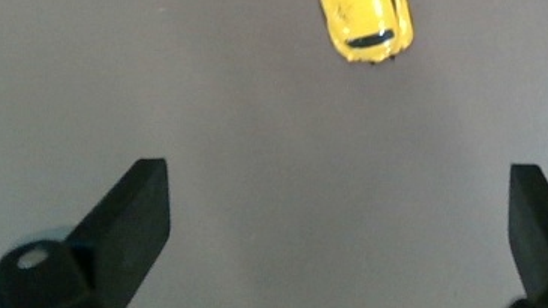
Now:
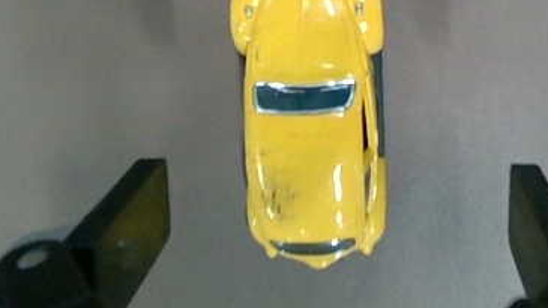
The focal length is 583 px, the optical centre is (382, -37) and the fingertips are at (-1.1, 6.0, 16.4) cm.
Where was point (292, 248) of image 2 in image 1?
[358, 43]
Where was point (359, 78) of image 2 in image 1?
out of view
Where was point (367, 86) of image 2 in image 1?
out of view
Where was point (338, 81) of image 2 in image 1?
out of view
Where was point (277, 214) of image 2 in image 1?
[343, 19]
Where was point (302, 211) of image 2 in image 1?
[358, 14]
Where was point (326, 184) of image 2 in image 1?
out of view
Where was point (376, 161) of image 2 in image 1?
out of view
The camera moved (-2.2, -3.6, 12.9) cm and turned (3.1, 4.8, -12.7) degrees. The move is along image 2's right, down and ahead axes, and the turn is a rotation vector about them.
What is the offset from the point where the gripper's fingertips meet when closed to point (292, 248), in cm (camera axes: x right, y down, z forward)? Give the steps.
Same point in image 1: (358, 43)
Lens distortion: small
Without the rotation = (358, 43) rotated by (-3.1, -4.8, 12.7) degrees = (288, 63)
Disparity in y = 63 - 248 = -185 px
Pixels from centre = 63 - (-37) = 100 px
Depth = (focal length * move down - pixels from centre * move ahead) / disparity = (583 * (-3.6) - 100 * 12.9) / (-185) = (-2098.8 - 1290) / (-185) = -3388.8 / (-185) = 18.3 cm
Right of the camera = (x - centre x) * depth / focal length = (292 - 382) * 18.3 / 583 = -2.8 cm
Down from the camera = (y - centre y) * depth / focal length = (248 - (-37)) * 18.3 / 583 = 8.9 cm
Offset = (right, down, depth) - fingertips = (-2.8, 8.9, 18.3) - (-1.1, 6.0, 16.4) = (-1.7, 2.9, 1.9) cm
Would closing now pinch that exact spot? no
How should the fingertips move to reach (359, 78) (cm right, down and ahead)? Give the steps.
Same point in image 1: out of view, so can't triangulate
Depth: about 17.5 cm
Right of the camera = (x - centre x) * depth / focal length = (359 - 382) * 17.5 / 583 = -0.7 cm
Down from the camera = (y - centre y) * depth / focal length = (78 - (-37)) * 17.5 / 583 = 3.5 cm
Offset = (right, down, depth) - fingertips = (-0.7, 3.5, 17.5) - (-1.1, 6.0, 16.4) = (0.4, -2.5, 1.1) cm
Would closing now pinch that exact spot? no
